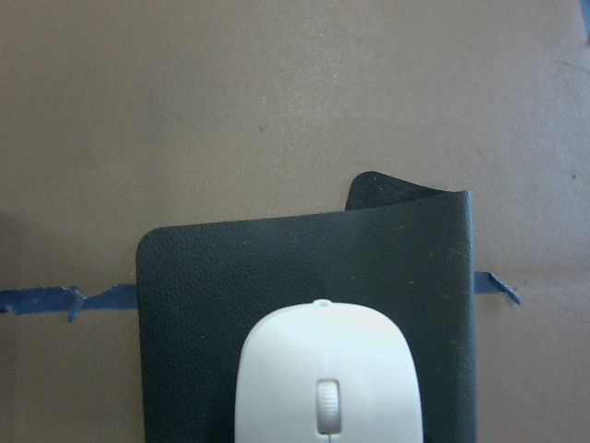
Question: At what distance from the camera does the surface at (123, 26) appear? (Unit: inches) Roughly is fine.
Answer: 8 in

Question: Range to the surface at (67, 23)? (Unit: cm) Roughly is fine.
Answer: 20 cm

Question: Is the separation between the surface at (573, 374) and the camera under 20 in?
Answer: yes

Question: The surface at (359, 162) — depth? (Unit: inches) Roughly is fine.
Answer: 8 in

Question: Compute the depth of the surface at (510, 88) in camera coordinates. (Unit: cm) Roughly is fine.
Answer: 23 cm

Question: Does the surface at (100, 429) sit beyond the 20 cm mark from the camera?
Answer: no

